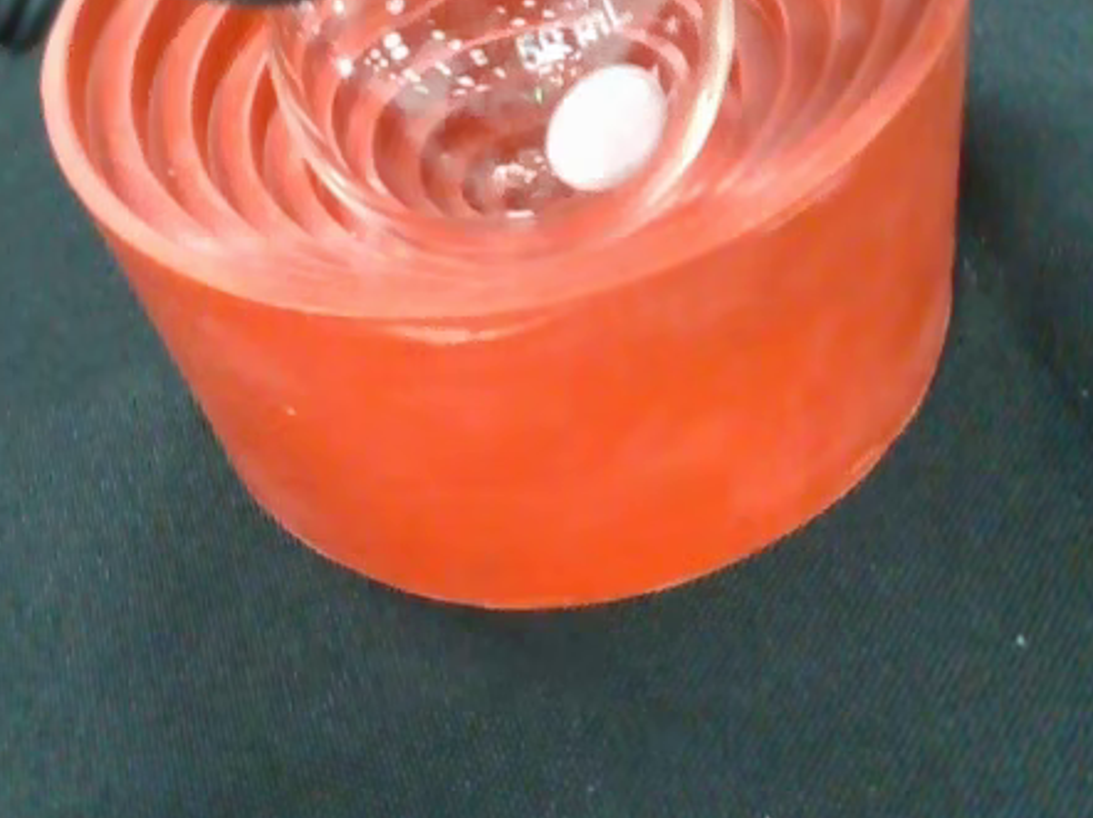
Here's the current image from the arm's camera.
Operator: The small white stir bar width?
Robot: 0.5 inches.
Operator: From the camera, how far is the small white stir bar?
Options: 5.6 inches | 12.2 inches
Robot: 5.6 inches
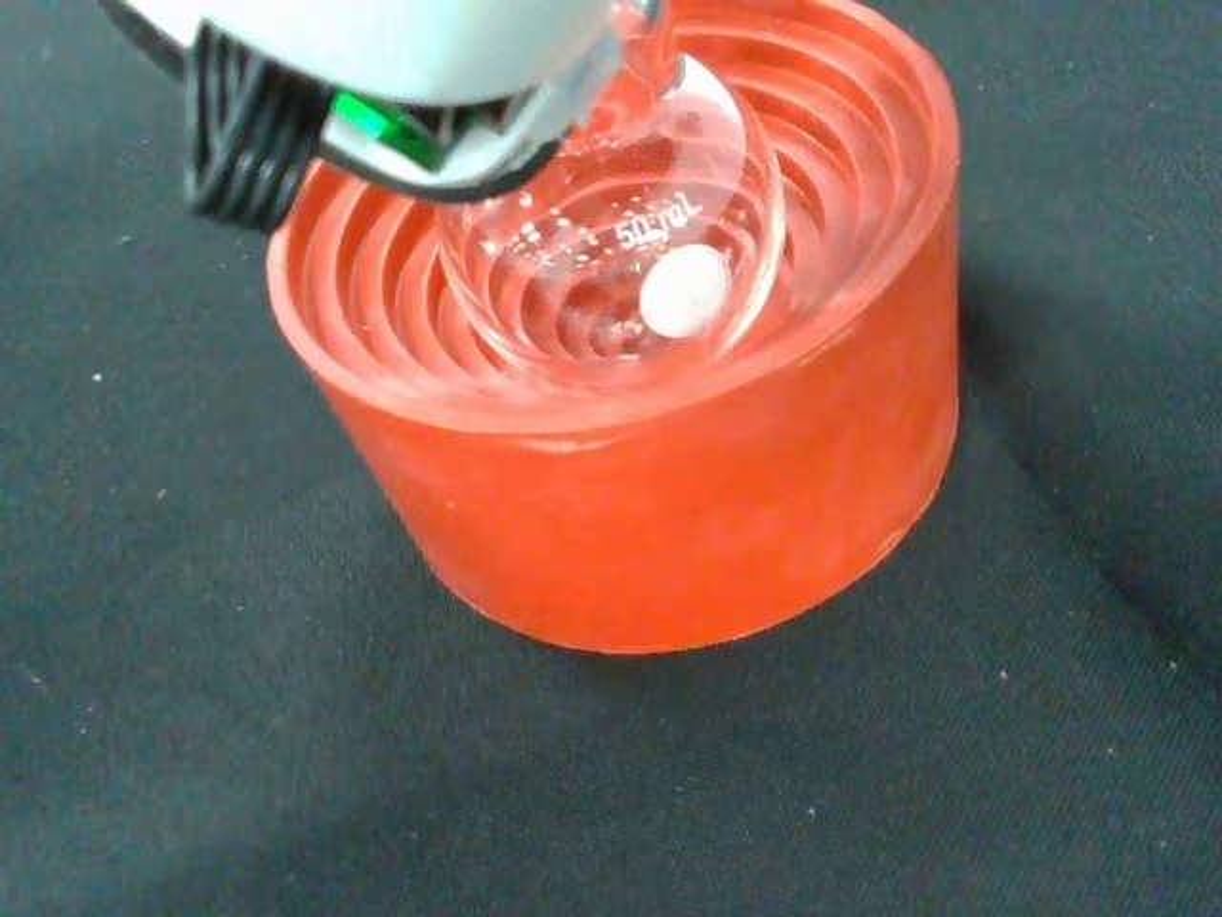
Operator: The small white pellet width?
Robot: 0.5 inches.
Operator: From the camera, how far is the small white pellet?
Options: 5.8 inches | 4.1 inches
Robot: 5.8 inches
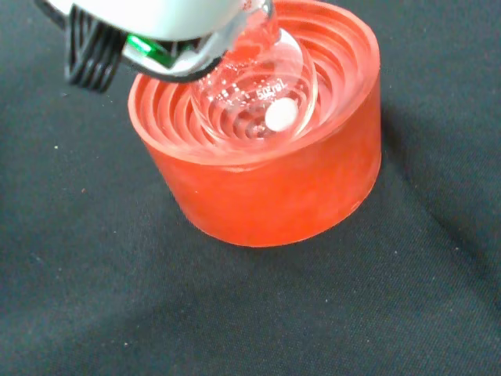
Operator: From the camera, how far is the small white stir bar?
Options: 6.5 inches | 9.6 inches
Robot: 6.5 inches
